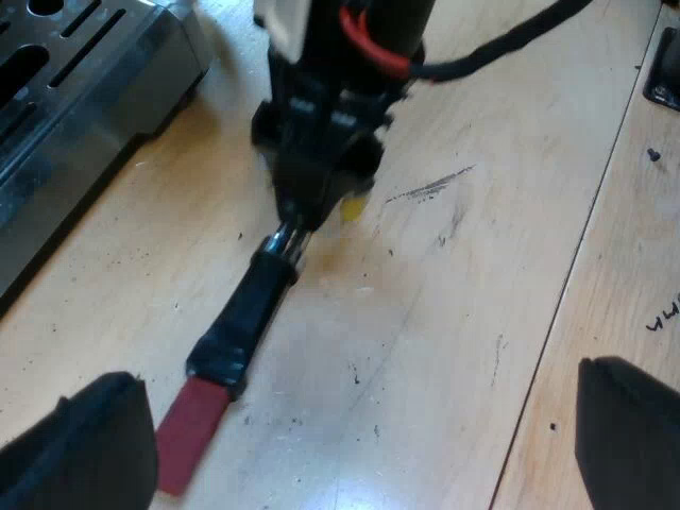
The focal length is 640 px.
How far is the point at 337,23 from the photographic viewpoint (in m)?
0.23

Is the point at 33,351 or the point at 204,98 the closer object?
the point at 33,351

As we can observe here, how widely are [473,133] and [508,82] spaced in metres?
0.06

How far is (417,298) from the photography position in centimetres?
35.0

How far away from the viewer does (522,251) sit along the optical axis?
0.37 m

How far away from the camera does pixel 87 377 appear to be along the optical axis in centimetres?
31.4

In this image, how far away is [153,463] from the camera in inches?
4.71

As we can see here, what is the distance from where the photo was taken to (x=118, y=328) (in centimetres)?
32.7

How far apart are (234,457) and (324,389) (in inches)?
2.10

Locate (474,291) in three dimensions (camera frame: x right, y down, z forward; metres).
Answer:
(0.069, 0.011, 0.355)

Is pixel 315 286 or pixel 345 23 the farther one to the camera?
pixel 315 286

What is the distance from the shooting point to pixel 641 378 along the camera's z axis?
10.5 centimetres

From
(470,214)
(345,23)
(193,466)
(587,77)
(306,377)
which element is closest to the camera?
(345,23)

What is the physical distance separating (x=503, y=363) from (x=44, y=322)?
0.767 ft

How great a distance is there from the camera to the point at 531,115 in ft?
1.39

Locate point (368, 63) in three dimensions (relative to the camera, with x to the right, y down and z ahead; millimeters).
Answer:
(7, -76, 237)

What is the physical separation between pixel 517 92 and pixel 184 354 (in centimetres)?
27.5

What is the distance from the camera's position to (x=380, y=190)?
15.05 inches

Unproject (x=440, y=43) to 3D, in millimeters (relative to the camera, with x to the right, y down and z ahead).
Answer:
(64, -159, 451)

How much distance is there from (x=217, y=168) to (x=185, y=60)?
0.210 ft

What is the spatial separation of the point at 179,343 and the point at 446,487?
0.15 metres

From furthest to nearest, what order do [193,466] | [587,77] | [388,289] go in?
[587,77]
[388,289]
[193,466]

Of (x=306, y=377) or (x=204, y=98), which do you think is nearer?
(x=306, y=377)
